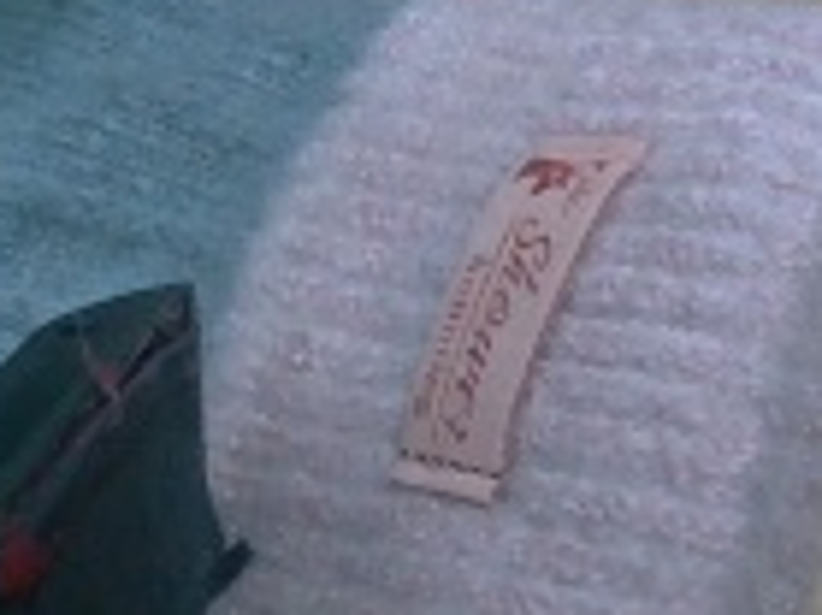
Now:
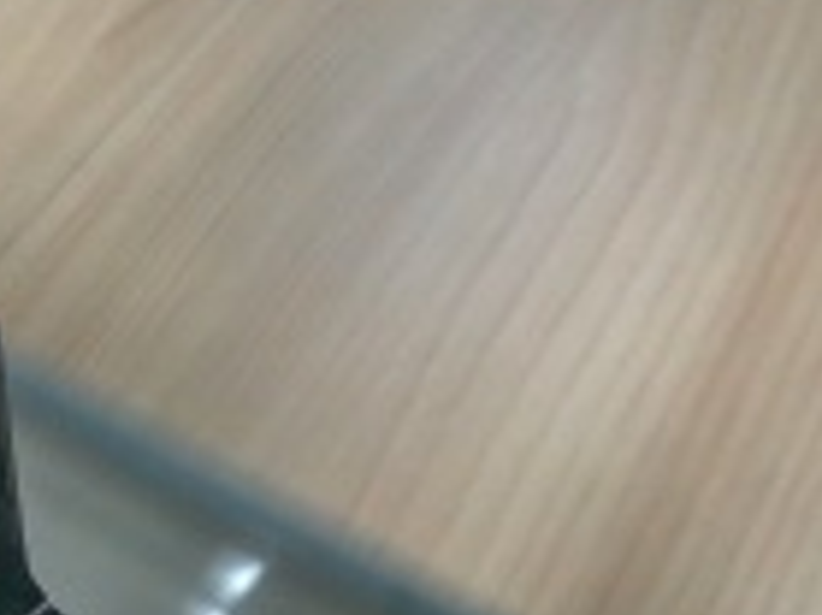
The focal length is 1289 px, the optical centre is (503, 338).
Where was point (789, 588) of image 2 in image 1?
out of view
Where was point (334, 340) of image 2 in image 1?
out of view
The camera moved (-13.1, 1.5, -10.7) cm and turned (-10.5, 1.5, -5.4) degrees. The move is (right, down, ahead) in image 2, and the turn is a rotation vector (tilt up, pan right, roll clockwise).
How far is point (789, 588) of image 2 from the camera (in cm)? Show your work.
Same point in image 1: out of view, so can't triangulate
Depth ≈ 21.9 cm
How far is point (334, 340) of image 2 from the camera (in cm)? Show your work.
Same point in image 1: out of view, so can't triangulate
Depth ≈ 24.4 cm
